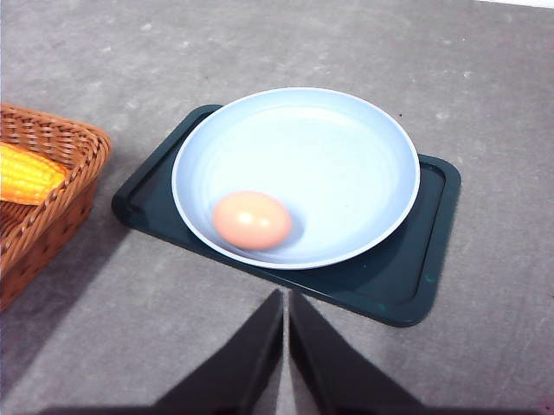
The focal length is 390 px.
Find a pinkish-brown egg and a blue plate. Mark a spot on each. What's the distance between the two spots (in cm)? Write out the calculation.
Pinkish-brown egg: pixel (252, 220), depth ≈ 27.1 cm
Blue plate: pixel (346, 165), depth ≈ 34.6 cm
Offset in the image plane ≈ 9.0 cm
Depth offset = 34.6 − 27.1 = 7.5 cm
Total distance = √(offset in the image plane² + depth offset²) = √(9.0² + 7.5²) = 11.7 cm
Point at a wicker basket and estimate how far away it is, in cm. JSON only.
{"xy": [52, 143], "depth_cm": 32.6}
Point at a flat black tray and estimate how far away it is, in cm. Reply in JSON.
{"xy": [407, 277], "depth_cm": 28.0}
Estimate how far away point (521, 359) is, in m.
0.24
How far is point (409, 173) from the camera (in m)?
0.31
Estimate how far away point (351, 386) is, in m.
0.07
